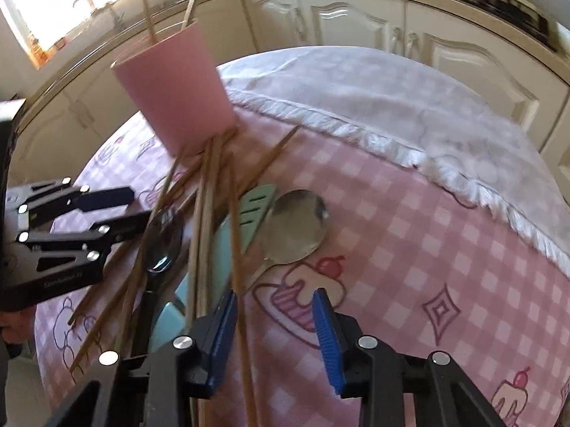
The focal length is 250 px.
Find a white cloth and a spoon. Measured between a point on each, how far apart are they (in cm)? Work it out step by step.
White cloth: at (391, 105), depth ~ 19.2 cm
Spoon: at (293, 230), depth ~ 15.0 cm
Gap across the image ~ 14.9 cm
Depth gap = 19.2 - 15.0 = 4.2 cm
Distance = sqrt(gap across the image**2 + depth gap**2) = sqrt(14.9**2 + 4.2**2) = 15.5 cm
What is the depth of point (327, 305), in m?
0.10
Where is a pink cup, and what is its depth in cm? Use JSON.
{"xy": [171, 79], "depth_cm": 14.9}
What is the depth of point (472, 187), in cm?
13.7
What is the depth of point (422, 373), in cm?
6.3
